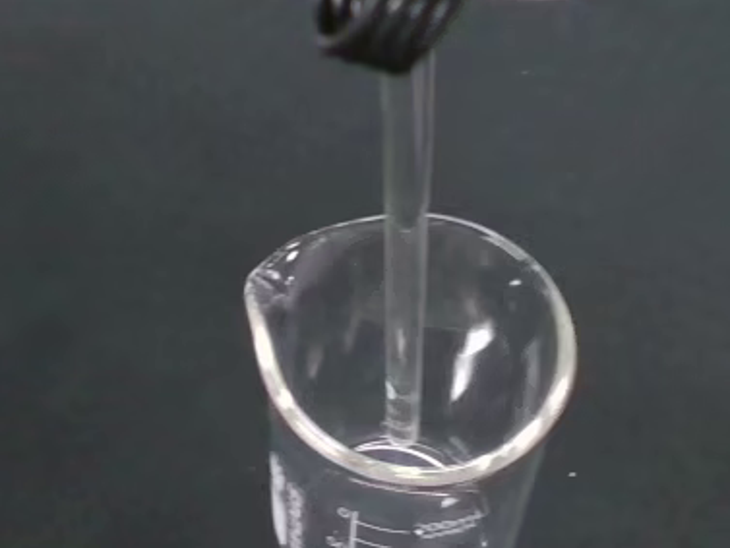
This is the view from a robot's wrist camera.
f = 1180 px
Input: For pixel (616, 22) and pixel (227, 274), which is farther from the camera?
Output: pixel (616, 22)
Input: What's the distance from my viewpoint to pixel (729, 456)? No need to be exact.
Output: about 0.35 meters
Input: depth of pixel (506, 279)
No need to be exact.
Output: about 0.27 meters
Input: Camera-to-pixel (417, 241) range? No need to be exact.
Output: about 0.27 meters
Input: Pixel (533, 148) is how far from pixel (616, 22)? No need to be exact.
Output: about 0.08 meters
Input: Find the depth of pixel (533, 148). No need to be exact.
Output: about 0.42 meters
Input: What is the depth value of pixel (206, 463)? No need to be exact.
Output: about 0.34 meters
